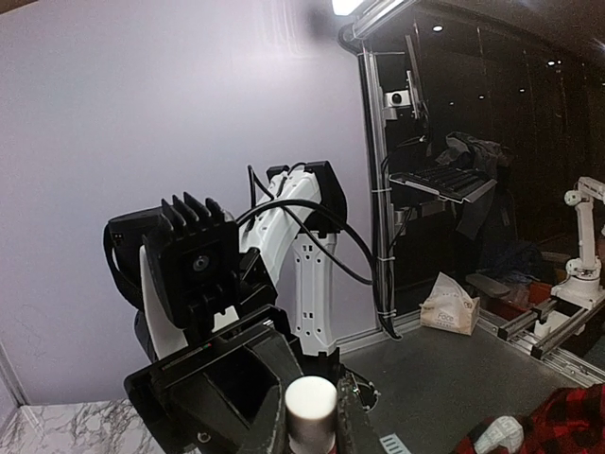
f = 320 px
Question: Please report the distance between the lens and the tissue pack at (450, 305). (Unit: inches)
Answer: 28.7in

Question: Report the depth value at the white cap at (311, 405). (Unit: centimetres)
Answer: 7.7cm

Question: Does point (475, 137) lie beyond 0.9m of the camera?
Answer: yes

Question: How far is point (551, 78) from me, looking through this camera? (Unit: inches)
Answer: 60.4in

